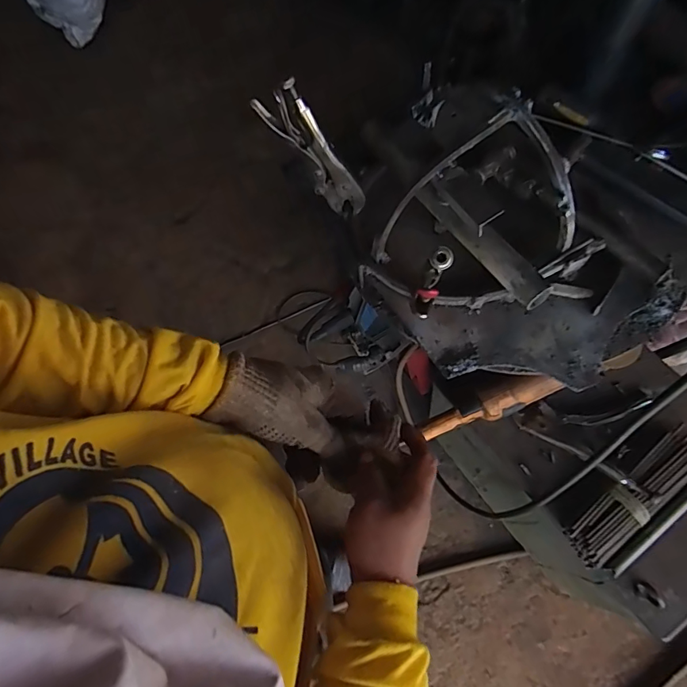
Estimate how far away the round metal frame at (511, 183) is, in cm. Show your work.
Edges: (374, 244), (603, 244)
True size across the line of sight ~ 22.8 cm
Size in pixels = 603 - 374 = 229 px
Focal length ~ 460 px
Depth = focal length * true size / size in pixels = 460 * 22.8 / 229 = 45.8 cm
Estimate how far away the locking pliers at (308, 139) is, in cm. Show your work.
Edges: (275, 90), (352, 215)
True size across the line of sight ~ 14.8 cm
Size in pixels = sqrt((352 - 275)**2 + (215 - 90)**2) = 147 px
Depth = focal length * true size / size in pixels = 460 * 14.8 / 147 = 46.3 cm
